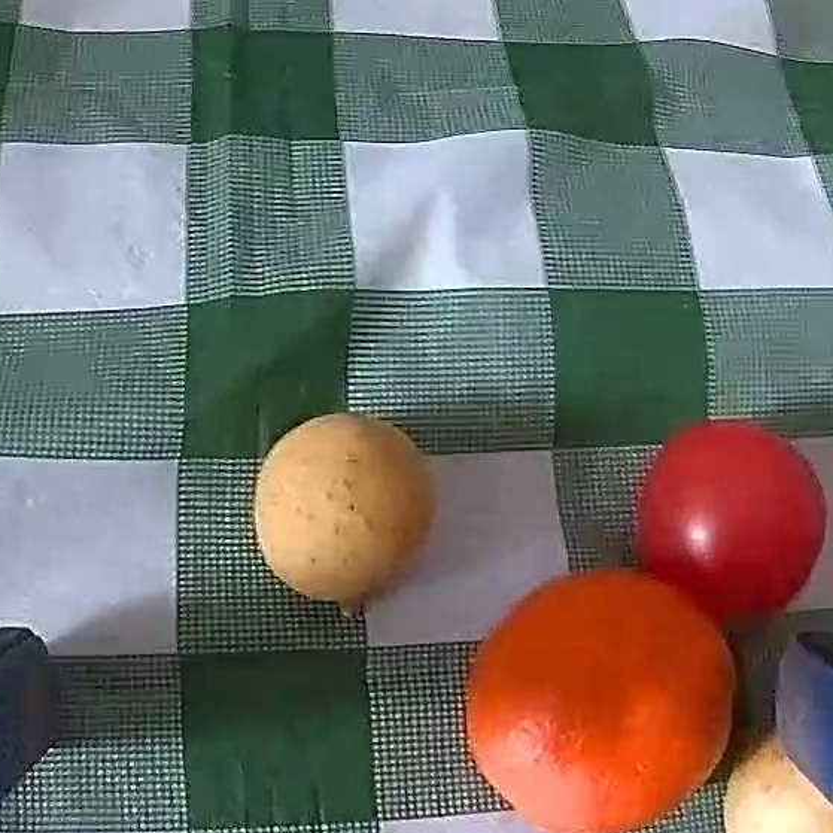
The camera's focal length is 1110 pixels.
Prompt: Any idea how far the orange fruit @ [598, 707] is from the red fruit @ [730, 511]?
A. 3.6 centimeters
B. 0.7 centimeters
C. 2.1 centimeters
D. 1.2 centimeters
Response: A.

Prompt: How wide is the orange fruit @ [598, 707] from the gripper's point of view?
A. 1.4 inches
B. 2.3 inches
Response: A.

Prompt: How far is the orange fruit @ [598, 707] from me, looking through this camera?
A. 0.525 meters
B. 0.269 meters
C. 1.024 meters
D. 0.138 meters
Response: D.

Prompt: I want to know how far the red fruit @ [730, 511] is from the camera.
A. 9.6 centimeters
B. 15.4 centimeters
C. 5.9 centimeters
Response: B.

